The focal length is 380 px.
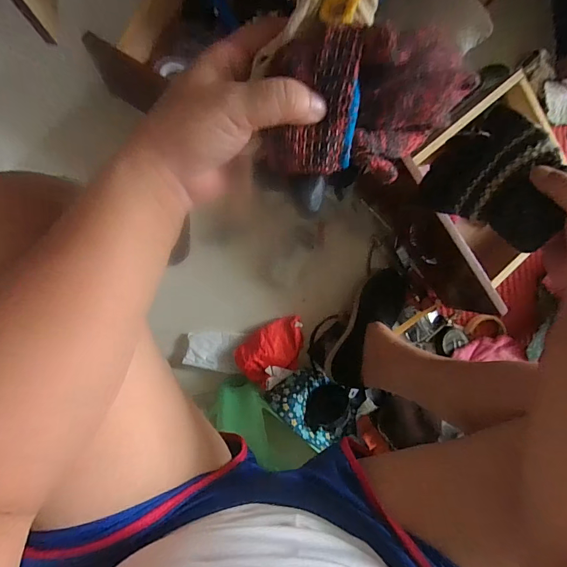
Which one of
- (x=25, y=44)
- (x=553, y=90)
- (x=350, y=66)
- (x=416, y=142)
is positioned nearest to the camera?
(x=350, y=66)

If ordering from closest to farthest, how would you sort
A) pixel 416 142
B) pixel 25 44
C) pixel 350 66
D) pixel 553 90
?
pixel 350 66
pixel 416 142
pixel 25 44
pixel 553 90

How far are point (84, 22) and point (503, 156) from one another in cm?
72.3

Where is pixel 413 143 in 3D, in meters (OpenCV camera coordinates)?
(0.089, -0.096, 0.260)

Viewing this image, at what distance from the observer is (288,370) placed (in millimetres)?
685

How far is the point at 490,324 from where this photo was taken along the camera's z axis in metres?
0.78

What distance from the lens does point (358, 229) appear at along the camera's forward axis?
2.369 ft

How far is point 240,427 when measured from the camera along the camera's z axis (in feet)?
1.86

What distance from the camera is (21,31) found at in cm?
63.8

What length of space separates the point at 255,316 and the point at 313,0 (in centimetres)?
59.5

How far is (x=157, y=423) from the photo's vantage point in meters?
0.32

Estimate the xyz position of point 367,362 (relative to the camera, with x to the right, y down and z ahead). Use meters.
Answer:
(0.137, 0.129, 0.615)

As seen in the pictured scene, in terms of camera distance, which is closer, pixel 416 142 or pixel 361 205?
pixel 416 142

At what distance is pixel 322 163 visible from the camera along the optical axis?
227 millimetres

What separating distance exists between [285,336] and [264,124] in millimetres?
521

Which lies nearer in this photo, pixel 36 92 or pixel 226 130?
pixel 226 130

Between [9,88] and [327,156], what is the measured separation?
0.69 metres

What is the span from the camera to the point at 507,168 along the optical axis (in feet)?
1.06

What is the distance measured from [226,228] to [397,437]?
0.49 m

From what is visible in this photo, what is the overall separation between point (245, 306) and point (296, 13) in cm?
58.2

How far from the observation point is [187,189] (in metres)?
0.23

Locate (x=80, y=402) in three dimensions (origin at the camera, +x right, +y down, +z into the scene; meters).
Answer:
(-0.114, 0.067, 0.217)

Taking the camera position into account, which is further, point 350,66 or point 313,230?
point 313,230
